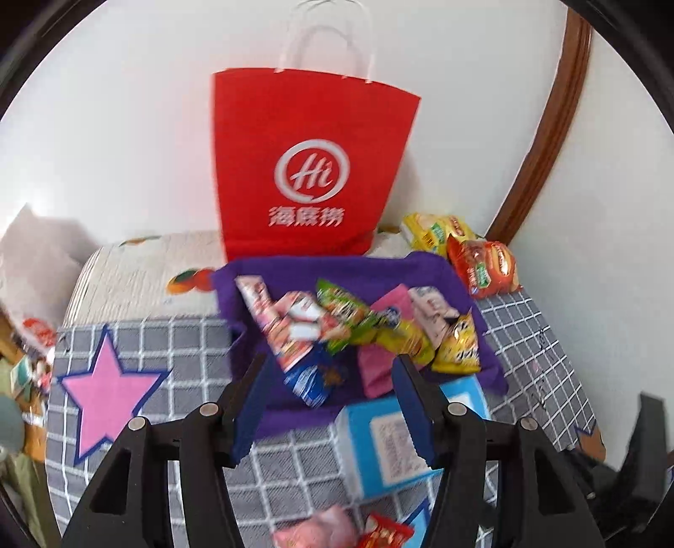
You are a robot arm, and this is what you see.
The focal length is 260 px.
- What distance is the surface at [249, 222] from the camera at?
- 31.5 centimeters
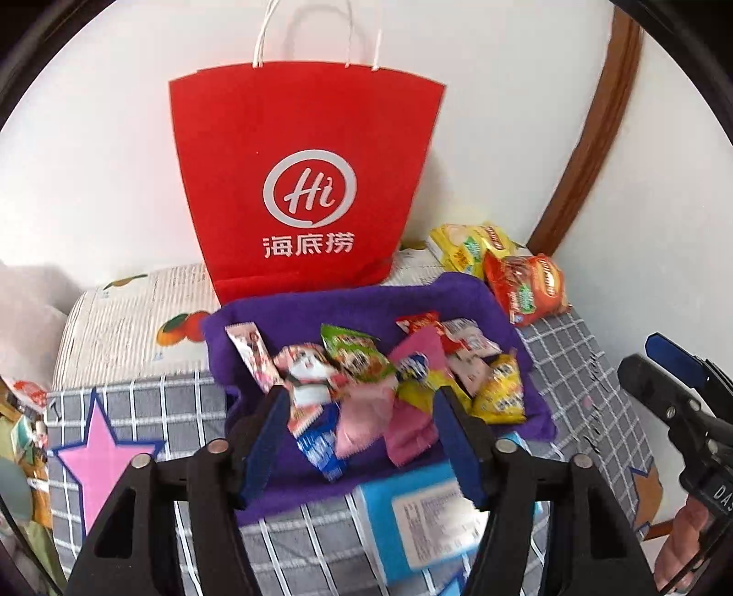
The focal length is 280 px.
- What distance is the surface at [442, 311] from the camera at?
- 36.1 centimeters
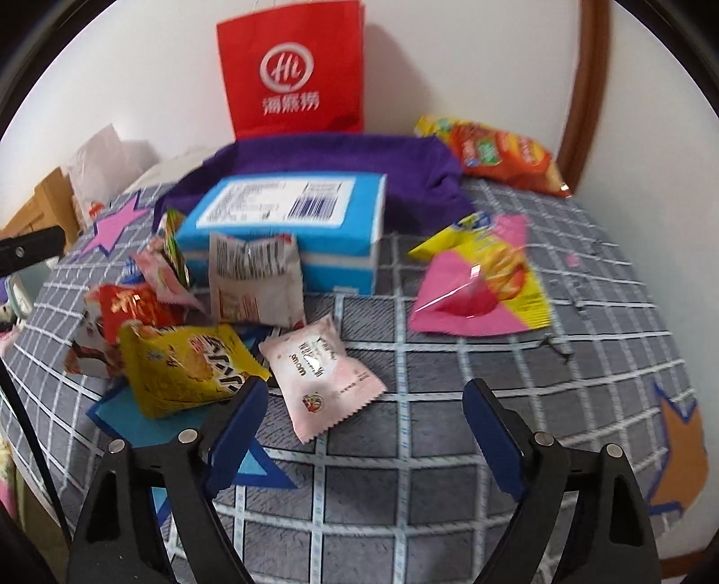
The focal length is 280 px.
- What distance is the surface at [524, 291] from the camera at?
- 16.9 centimeters
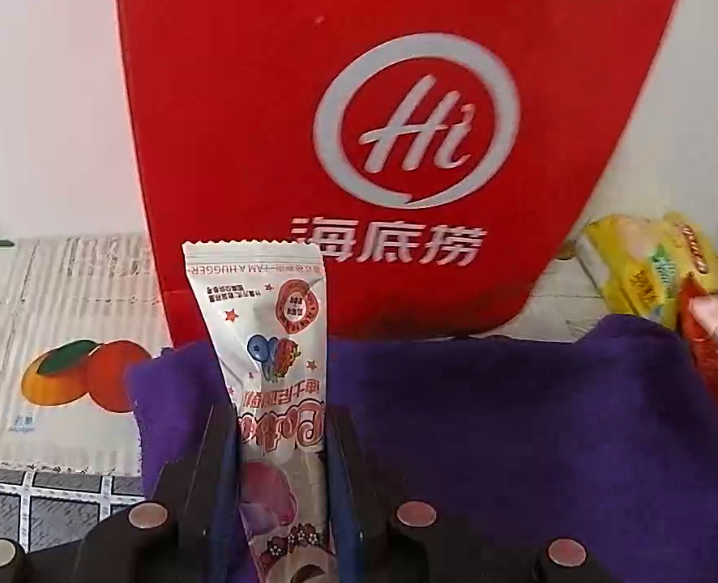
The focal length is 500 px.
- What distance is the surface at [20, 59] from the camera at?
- 22.3 centimeters
